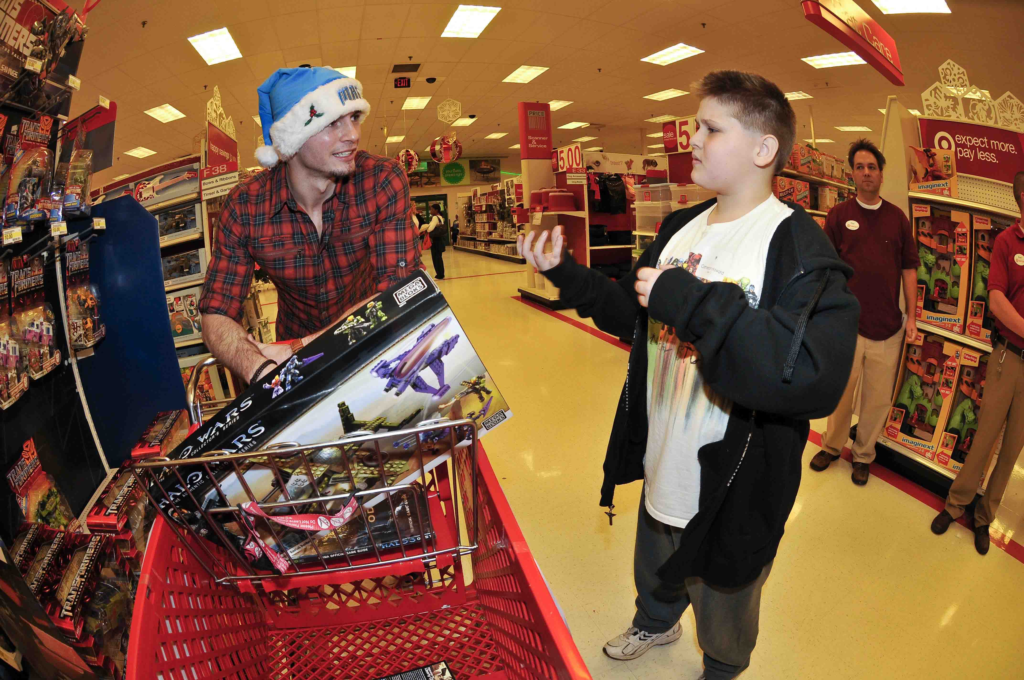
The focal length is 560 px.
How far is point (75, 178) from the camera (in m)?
1.467
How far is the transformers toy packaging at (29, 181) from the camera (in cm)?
126.9
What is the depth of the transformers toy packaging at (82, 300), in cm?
157.5
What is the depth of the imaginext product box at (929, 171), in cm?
288.9
